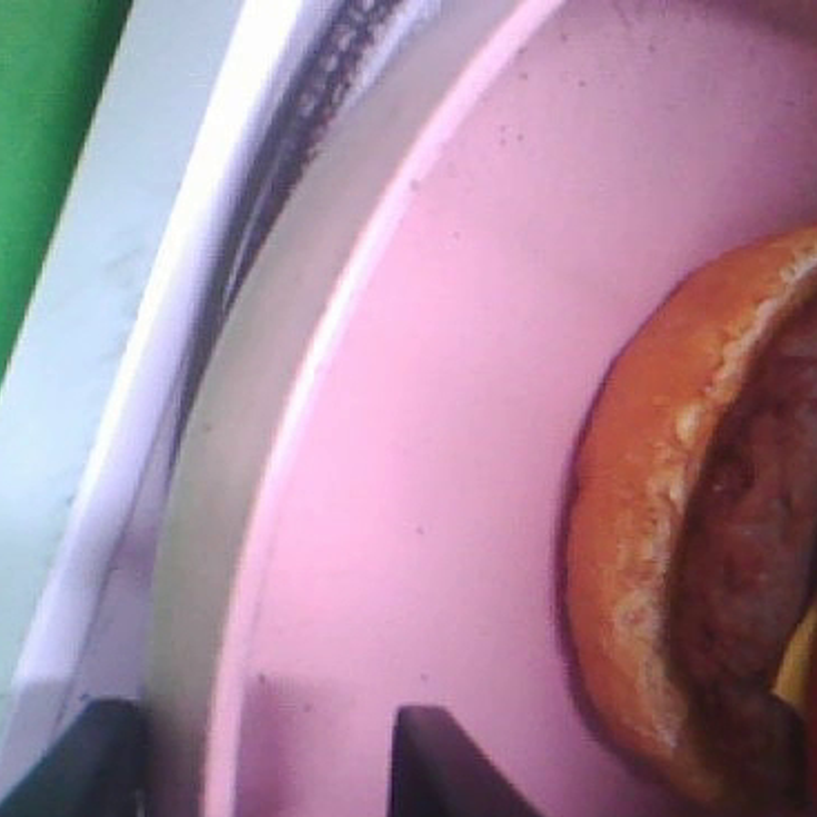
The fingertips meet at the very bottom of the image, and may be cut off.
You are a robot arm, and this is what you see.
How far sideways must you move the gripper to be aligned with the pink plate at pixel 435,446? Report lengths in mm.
Should be 23 millimetres to the right.
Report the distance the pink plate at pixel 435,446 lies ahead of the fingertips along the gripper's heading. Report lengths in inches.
The pink plate at pixel 435,446: 1.9 inches.
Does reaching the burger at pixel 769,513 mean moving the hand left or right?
Right!
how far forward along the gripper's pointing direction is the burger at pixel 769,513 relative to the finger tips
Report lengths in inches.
It's 1.6 inches.
